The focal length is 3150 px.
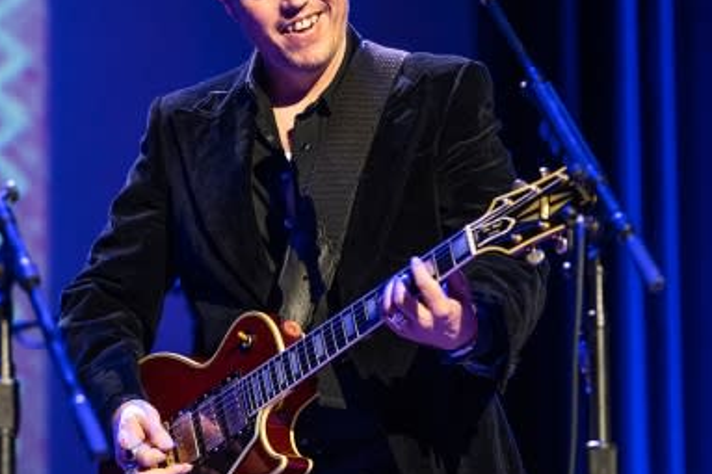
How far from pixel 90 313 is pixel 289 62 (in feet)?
2.26

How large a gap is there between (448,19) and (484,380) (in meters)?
4.19

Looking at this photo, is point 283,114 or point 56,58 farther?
point 56,58

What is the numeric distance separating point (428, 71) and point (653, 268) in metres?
1.52

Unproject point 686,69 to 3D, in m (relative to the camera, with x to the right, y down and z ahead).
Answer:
(0.82, -0.42, 7.87)

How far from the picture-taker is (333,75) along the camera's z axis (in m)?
5.97

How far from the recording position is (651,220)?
7904 mm

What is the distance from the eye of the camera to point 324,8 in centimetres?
580

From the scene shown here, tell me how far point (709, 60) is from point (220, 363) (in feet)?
7.78

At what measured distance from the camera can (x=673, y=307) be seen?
774 centimetres

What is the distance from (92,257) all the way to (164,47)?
3.15m

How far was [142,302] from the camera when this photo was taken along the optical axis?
6.20 m

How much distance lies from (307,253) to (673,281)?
231 centimetres

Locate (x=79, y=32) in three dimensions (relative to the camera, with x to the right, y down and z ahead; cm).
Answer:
(-81, -60, 923)

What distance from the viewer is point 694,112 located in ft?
25.6

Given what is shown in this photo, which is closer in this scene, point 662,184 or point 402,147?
point 402,147

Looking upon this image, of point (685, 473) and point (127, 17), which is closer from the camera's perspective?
point (685, 473)

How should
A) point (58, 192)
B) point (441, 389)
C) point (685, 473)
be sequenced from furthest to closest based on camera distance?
point (58, 192)
point (685, 473)
point (441, 389)

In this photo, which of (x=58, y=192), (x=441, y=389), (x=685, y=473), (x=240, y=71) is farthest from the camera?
(x=58, y=192)

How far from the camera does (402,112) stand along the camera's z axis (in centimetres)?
568

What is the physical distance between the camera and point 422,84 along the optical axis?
574cm

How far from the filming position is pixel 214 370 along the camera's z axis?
5772 mm

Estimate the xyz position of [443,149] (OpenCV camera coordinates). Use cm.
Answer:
(15, -15, 559)
